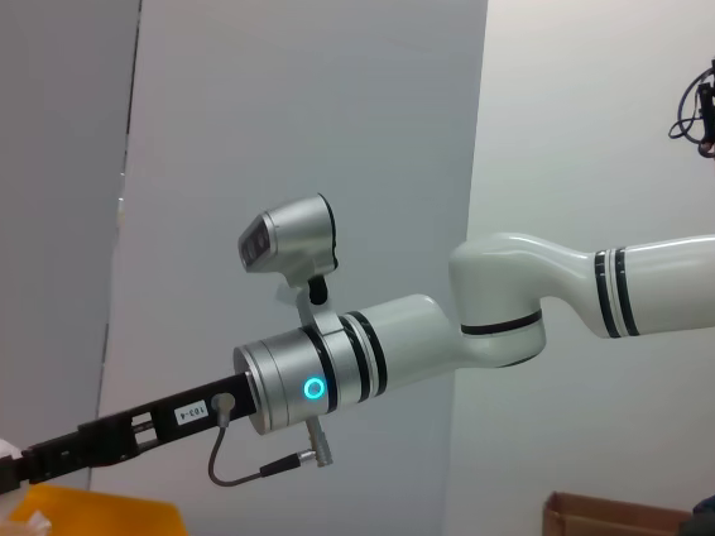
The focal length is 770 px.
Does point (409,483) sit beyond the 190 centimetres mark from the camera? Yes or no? no
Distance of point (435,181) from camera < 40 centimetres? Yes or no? no
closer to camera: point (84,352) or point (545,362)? point (84,352)
